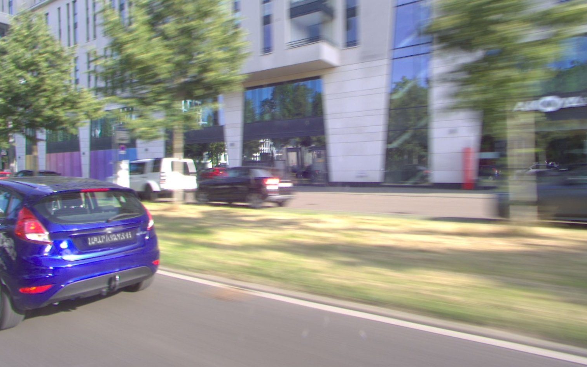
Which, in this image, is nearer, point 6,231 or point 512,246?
point 6,231

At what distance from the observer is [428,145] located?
78.6 ft

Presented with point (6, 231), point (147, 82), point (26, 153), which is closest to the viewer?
point (6, 231)

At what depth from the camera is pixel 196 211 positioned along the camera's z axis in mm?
12038

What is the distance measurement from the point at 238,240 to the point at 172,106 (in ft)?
20.3

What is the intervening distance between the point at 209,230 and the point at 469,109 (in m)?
6.39

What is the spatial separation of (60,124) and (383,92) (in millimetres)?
16573

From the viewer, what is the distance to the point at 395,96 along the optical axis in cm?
2208

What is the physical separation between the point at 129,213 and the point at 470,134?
18969 millimetres

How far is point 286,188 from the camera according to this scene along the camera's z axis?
45.8ft

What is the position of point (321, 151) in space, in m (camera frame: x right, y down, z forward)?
(1.98, -2.16, 26.83)

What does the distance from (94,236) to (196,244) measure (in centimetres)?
414

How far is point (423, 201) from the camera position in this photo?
1562 cm

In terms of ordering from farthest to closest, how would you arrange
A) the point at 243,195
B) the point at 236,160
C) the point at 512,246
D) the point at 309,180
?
the point at 236,160, the point at 309,180, the point at 243,195, the point at 512,246

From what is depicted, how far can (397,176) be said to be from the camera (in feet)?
82.5

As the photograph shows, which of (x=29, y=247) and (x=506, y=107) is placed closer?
(x=29, y=247)

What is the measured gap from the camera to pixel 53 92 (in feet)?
57.5

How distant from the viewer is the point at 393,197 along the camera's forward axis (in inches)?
684

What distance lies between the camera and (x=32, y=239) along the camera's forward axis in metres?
3.50

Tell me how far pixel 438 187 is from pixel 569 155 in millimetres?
6059

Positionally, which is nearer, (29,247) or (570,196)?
(29,247)

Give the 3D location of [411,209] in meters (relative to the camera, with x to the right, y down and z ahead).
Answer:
(4.13, 0.88, 13.24)

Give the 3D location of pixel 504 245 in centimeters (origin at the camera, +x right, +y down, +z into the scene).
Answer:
(373, 106, 665)
